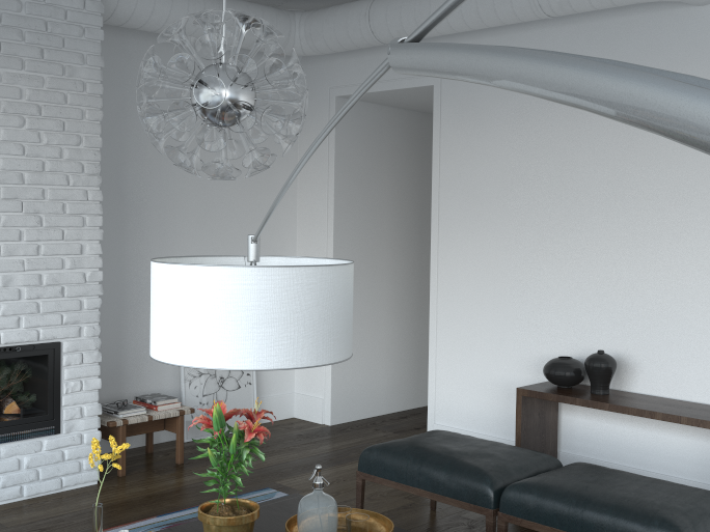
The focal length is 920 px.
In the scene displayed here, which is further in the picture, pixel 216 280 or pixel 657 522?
pixel 657 522

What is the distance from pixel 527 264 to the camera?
5.58 m

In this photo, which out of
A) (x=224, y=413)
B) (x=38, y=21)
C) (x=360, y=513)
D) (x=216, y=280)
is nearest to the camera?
(x=216, y=280)

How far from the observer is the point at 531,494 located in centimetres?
383

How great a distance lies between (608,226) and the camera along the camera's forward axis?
17.0ft

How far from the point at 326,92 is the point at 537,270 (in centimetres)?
225

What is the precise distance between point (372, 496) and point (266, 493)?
59cm

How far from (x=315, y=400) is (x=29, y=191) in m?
2.86

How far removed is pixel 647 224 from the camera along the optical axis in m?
5.02

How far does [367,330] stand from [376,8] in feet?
8.18

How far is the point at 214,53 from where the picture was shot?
9.16ft

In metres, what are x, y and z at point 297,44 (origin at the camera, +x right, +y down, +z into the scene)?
(-0.40, -1.54, 6.36)

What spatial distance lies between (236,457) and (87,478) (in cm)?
260

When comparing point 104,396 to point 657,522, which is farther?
point 104,396

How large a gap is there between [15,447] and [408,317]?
3.39m

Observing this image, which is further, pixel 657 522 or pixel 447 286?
pixel 447 286

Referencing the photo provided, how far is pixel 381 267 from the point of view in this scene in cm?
719

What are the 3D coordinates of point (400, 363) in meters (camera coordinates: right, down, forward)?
(0.36, 0.78, 7.39)

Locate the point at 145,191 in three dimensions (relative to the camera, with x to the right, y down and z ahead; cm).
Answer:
(-139, -50, 613)

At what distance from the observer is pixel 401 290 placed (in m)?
7.36

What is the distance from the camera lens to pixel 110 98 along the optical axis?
19.4ft

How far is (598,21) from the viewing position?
519cm

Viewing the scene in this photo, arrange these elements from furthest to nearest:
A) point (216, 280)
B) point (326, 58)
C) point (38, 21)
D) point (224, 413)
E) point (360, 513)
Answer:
point (326, 58) → point (38, 21) → point (360, 513) → point (224, 413) → point (216, 280)
